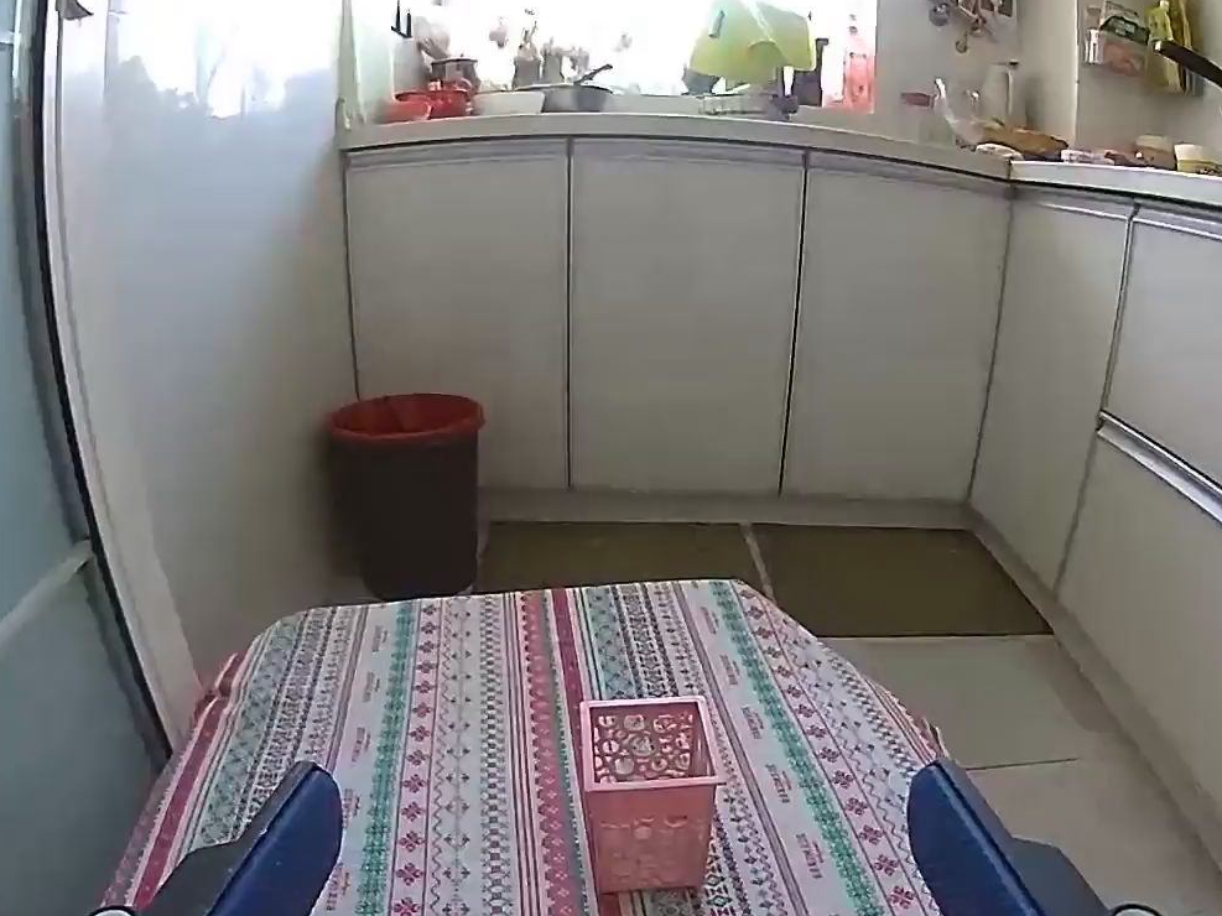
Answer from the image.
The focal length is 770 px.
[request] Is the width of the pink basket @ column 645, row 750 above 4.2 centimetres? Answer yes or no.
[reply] yes
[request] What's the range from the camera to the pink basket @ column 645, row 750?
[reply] 0.475 metres
